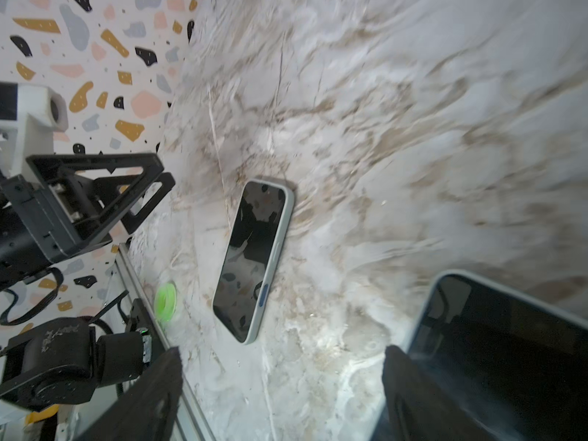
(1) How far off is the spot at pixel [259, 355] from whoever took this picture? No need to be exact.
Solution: The depth is 23 centimetres.
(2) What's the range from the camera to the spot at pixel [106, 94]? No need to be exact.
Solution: 49 centimetres from the camera.
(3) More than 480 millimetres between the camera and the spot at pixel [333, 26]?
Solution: No
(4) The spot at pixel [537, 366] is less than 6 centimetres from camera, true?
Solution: No
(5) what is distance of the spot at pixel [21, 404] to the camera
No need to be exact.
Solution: Depth: 26 centimetres.
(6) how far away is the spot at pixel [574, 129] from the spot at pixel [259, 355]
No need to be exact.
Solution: I'd say 26 centimetres.
